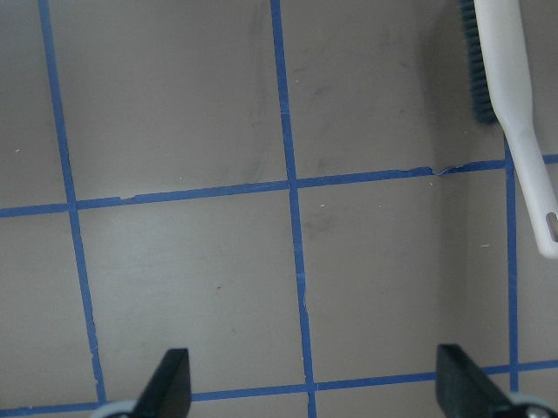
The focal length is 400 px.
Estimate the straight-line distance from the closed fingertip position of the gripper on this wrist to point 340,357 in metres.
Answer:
0.33

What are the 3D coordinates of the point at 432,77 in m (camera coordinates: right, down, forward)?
(0.157, -0.136, 0.426)

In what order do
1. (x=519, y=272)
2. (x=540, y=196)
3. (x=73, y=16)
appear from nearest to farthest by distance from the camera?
(x=540, y=196), (x=73, y=16), (x=519, y=272)

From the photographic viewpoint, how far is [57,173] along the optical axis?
439 millimetres

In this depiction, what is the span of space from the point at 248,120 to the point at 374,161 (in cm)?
14.4

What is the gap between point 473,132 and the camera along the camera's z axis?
43.3 centimetres

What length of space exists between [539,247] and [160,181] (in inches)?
14.98

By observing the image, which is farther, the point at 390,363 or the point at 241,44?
the point at 390,363

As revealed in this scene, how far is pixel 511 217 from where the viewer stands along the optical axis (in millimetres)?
445

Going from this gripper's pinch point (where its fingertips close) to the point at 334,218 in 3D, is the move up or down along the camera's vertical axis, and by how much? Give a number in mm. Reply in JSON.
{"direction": "up", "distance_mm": 47}

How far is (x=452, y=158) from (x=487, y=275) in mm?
139

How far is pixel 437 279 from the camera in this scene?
17.91 inches

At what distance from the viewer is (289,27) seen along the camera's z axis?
41.9 centimetres

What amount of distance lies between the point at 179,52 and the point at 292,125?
0.14 meters

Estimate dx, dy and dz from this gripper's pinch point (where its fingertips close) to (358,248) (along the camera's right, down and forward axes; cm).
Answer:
(7.3, -1.3, 29.1)

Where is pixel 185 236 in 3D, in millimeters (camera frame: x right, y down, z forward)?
(-110, 34, 449)

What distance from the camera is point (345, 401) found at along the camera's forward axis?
47.4cm

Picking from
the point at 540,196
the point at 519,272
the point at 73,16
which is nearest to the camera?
the point at 540,196

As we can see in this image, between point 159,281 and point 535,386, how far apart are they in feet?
1.49

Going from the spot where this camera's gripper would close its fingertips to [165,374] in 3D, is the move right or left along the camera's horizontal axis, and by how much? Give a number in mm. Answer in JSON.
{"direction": "left", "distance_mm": 47}

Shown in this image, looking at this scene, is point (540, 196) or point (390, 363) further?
point (390, 363)

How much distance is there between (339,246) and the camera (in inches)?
17.72

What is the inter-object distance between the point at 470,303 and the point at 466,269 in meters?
0.04

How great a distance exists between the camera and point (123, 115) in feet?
1.41

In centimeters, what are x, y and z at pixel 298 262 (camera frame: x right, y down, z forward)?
(1.6, 6.3, 45.3)

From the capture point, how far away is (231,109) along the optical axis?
0.43 meters
